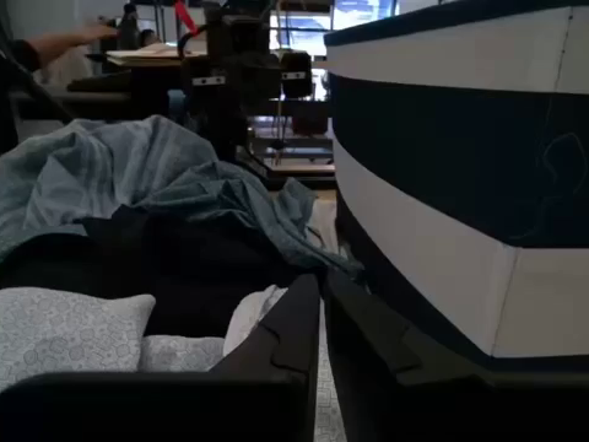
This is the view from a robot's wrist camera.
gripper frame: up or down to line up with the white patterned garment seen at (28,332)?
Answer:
Shift down.
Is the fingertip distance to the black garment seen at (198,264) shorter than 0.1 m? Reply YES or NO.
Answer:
NO
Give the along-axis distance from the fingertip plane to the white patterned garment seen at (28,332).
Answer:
0.090 m or so.
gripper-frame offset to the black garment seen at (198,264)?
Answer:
It's 0.076 m to the left, 0.086 m down and 0.189 m forward.
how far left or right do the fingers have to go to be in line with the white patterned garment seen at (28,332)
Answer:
Just about 0.152 m to the left.
